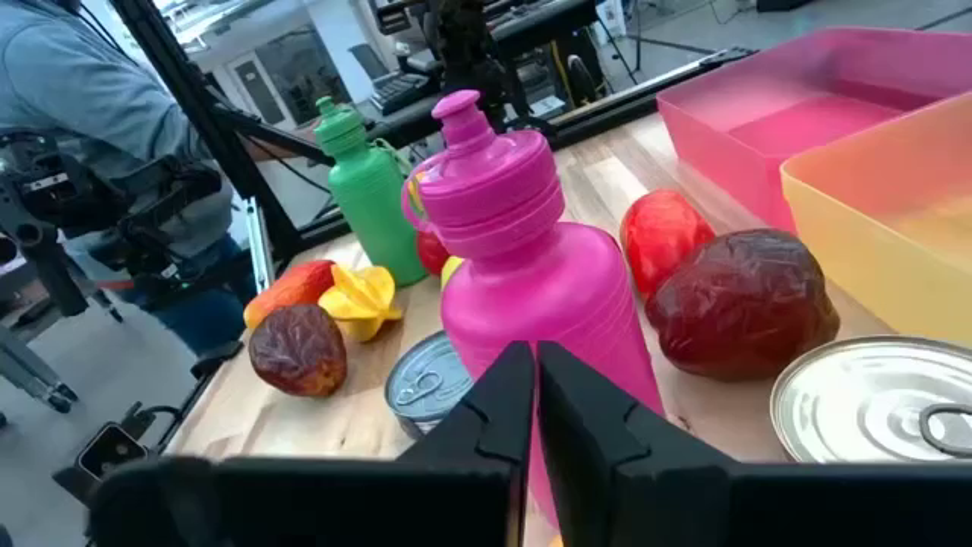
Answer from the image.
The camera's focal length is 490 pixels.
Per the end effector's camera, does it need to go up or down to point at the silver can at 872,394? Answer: down
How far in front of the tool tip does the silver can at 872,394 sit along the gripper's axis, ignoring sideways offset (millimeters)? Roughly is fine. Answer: about 72mm
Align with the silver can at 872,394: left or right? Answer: right
